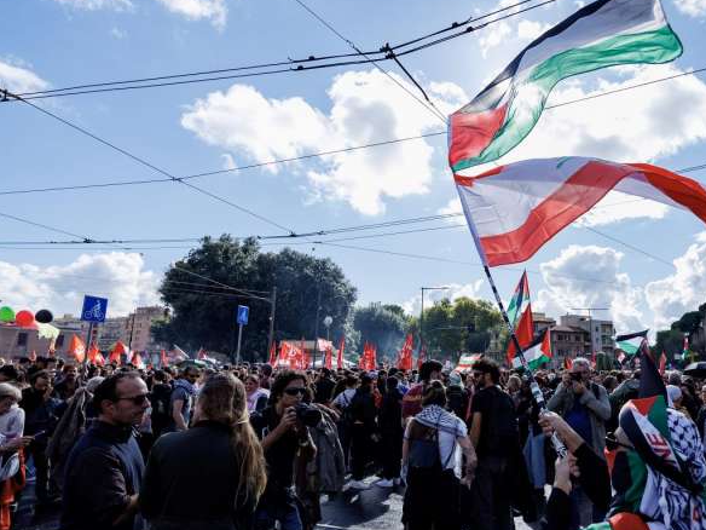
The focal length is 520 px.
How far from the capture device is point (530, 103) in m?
4.64

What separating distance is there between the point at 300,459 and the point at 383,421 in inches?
198

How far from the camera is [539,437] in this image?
288 inches

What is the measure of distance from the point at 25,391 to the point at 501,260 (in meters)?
6.81

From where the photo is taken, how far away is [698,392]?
342 inches

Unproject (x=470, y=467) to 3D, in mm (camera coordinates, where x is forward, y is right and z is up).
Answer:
(4174, 981, -1682)

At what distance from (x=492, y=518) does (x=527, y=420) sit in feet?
9.12

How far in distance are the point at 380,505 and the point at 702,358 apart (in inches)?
2912

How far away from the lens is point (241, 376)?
11935mm

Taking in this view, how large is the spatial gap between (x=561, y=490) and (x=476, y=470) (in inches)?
115

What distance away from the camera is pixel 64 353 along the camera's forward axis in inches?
3230

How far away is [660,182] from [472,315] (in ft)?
244

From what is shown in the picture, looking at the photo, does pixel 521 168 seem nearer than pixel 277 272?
Yes

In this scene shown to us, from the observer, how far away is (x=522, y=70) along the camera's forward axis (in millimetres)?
4512

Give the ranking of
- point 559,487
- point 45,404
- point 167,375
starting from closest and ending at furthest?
point 559,487 < point 45,404 < point 167,375

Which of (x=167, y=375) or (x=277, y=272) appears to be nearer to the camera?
(x=167, y=375)

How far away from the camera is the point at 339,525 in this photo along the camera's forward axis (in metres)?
6.55

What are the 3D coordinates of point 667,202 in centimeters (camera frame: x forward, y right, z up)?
(399, 254, 50)

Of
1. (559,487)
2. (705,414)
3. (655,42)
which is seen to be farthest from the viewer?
(705,414)

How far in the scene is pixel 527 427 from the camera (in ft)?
24.2

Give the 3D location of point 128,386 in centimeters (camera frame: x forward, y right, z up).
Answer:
(291, -120, -66)

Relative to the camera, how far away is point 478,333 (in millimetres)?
76976
